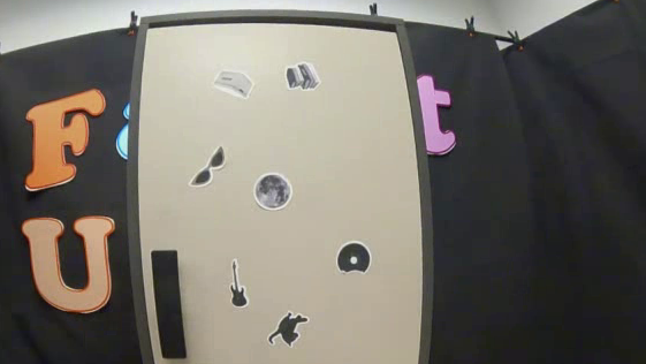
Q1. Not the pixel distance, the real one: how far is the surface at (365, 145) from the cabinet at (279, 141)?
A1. approx. 8.8 cm

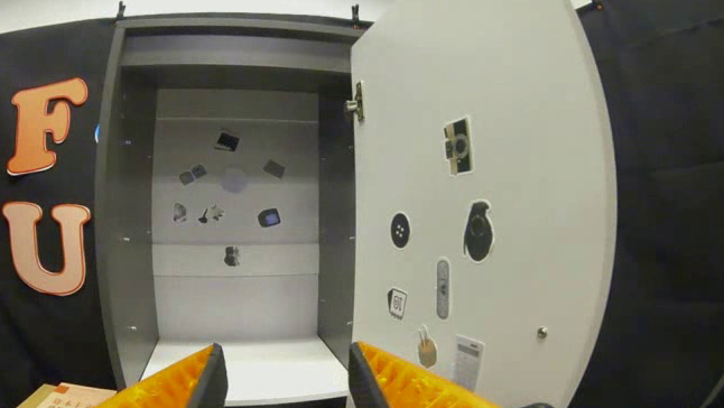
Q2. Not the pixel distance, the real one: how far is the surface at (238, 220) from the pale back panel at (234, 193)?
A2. approx. 6.3 cm

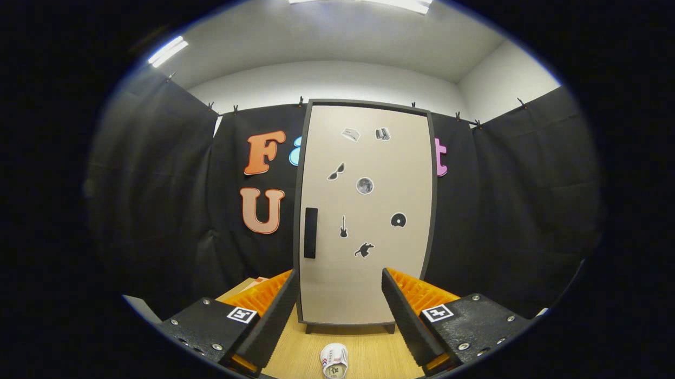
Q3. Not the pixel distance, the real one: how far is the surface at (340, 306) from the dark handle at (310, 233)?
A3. approx. 27.4 cm

